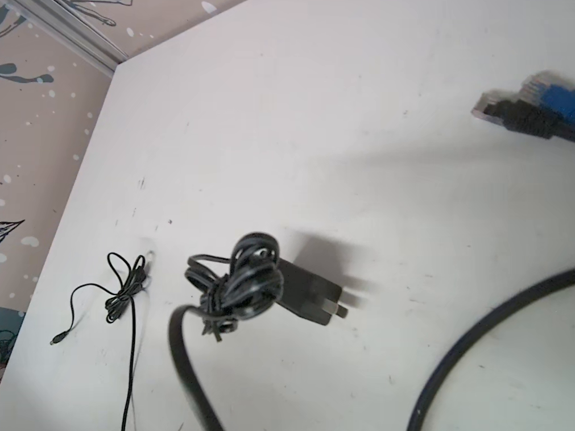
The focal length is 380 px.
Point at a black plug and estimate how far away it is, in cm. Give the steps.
Pixel: (311, 295)
Endpoints: (299, 316), (318, 275)
Span in pixels = sqrt((318 - 299)^2 + (316 - 275)^2) = 45 px
Actual span ≈ 2.6 cm
Depth = focal length * actual span / span in pixels = 380 * 2.6 / 45 = 22.0 cm
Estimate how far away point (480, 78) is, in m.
0.229
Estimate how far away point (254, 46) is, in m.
0.403
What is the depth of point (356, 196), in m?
0.263
